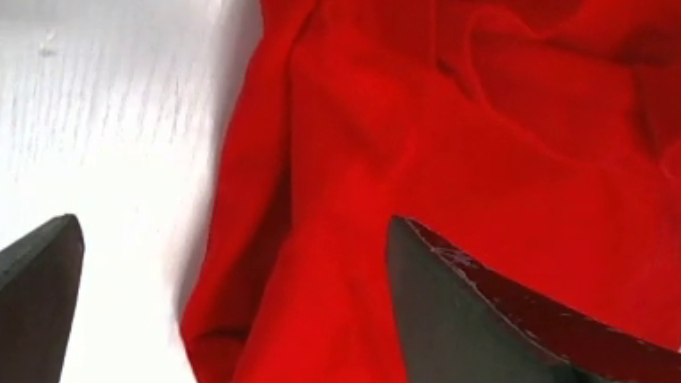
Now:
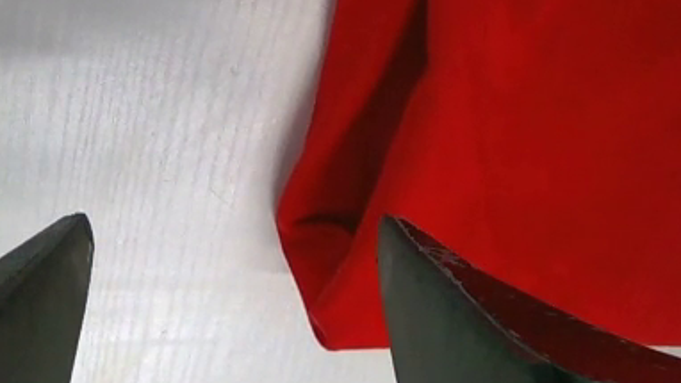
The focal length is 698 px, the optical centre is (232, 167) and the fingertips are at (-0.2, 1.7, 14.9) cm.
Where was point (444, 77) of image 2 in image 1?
[309, 233]
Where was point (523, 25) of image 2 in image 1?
[380, 179]
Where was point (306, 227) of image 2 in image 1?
[204, 341]
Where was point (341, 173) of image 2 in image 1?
[233, 296]
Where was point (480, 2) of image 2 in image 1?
[338, 167]
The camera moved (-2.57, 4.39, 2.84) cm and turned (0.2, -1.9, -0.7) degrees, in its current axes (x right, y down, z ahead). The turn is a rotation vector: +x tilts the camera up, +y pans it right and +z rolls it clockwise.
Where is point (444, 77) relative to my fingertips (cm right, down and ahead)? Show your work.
Match in image 1: (309, 233)
Lens distortion: small
With the camera's turn undone = (309, 233) rotated by (-0.2, 1.9, 0.7) degrees = (332, 237)
Parallax in y = 237 - 77 = 160 px
Pixels from centre = 237 - 167 = 70 px
Depth = (focal length · move down - pixels from centre · move ahead) / parallax = (698 · 4.39 - 70 · 2.84) / 160 = (3064.22 - 198.8) / 160 = 2865.42 / 160 = 17.9 cm
Right of the camera = (x - centre x) · depth / focal length = (444 - 232) · 17.9 / 698 = 5.4 cm
Down from the camera = (y - centre y) · depth / focal length = (77 - 167) · 17.9 / 698 = -2.3 cm
From the fingertips = (right, down, depth) - fingertips = (5.4, -2.3, 17.9) - (-0.2, 1.7, 14.9) = (5.6, -4.0, 3.0) cm
Would closing now pinch that exact spot? no
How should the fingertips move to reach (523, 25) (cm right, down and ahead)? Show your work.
Match in image 1: (380, 179)
Lens distortion: small
With the camera's turn undone = (380, 179) rotated by (-0.2, 1.9, 0.7) degrees = (404, 184)
Parallax in y = 184 - 25 = 159 px
Pixels from centre = 184 - 167 = 17 px
Depth = (focal length · move down - pixels from centre · move ahead) / parallax = (698 · 4.39 - 17 · 2.84) / 159 = (3064.22 - 48.28) / 159 = 3015.94 / 159 = 19.0 cm
Right of the camera = (x - centre x) · depth / focal length = (523 - 232) · 19.0 / 698 = 7.9 cm
Down from the camera = (y - centre y) · depth / focal length = (25 - 167) · 19.0 / 698 = -3.9 cm
From the fingertips = (right, down, depth) - fingertips = (7.9, -3.9, 19.0) - (-0.2, 1.7, 14.9) = (8.1, -5.6, 4.1) cm
Would closing now pinch that exact spot? no
